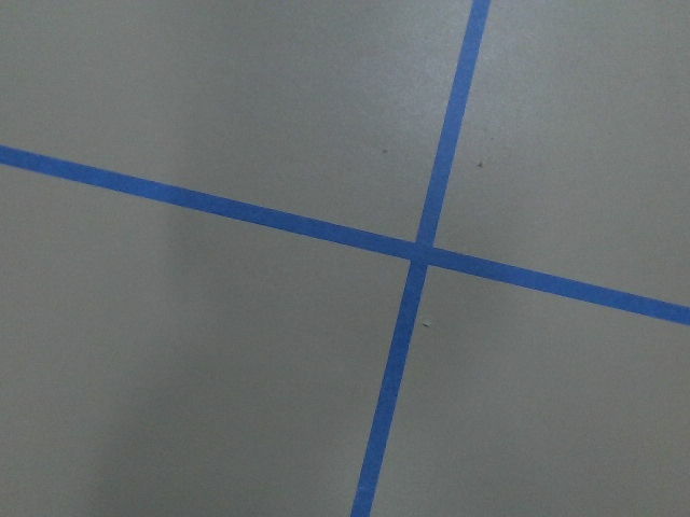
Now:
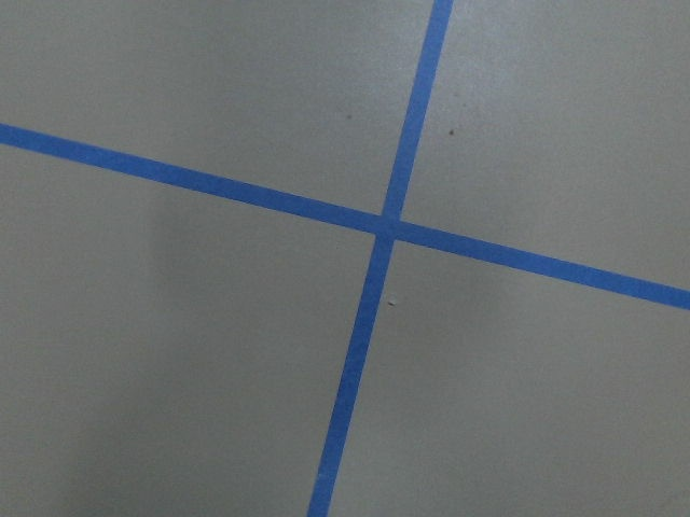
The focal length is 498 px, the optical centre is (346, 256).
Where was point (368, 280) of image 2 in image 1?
[403, 303]
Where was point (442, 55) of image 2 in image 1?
[470, 93]
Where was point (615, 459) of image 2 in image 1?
[640, 472]
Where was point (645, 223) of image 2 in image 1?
[664, 248]
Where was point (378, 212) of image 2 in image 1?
[413, 239]
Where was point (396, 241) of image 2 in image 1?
[429, 267]
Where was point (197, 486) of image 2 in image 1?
[245, 498]
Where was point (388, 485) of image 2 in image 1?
[425, 497]
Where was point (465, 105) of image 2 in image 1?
[492, 138]
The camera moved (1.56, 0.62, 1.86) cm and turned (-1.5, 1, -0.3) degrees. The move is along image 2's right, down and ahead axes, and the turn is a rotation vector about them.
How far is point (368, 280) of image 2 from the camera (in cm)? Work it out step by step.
In image 1: (403, 303)
Lens distortion: small
Corrected for the turn = (403, 303) rotated by (1.5, -1, 0.3) degrees = (394, 290)
Shift in x = 394 − 368 = 26 px
Pixels from centre = 394 − 346 = 48 px
Depth = (focal length × move right − pixels from centre × move ahead) / shift = (498 × 1.56 − 48 × 1.86) / 26 = (776.88 − 89.28) / 26 = 687.6 / 26 = 26.4 cm
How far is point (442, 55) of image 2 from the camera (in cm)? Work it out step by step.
In image 1: (470, 93)
Lens distortion: small
Corrected for the turn = (470, 93) rotated by (1.5, -1, 0.3) degrees = (463, 80)
Shift in y = 80 − 55 = 25 px
Pixels from centre = 80 − 256 = -176 px
Depth = (focal length × move down − pixels from centre × move ahead) / shift = (498 × 0.62 − (-176) × 1.86) / 25 = (308.76 − (-327.36)) / 25 = 636.12 / 25 = 25.4 cm
